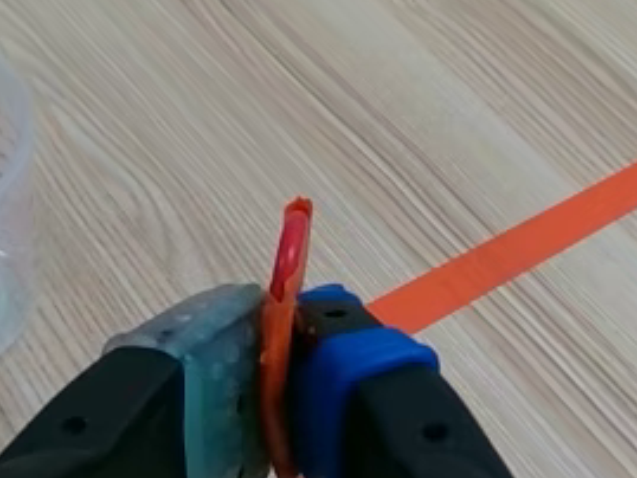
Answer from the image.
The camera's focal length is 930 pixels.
Based on this photo, what's the distance between the point at (578, 296) and the point at (17, 249) in centimetres? Number only.
20.6
Judging by depth only, is the point at (583, 367) nearer to the viewer than the point at (86, 112)?
Yes.
How far is the point at (583, 367) located from the point at (86, 112) in centimetres? Number only.
22.7
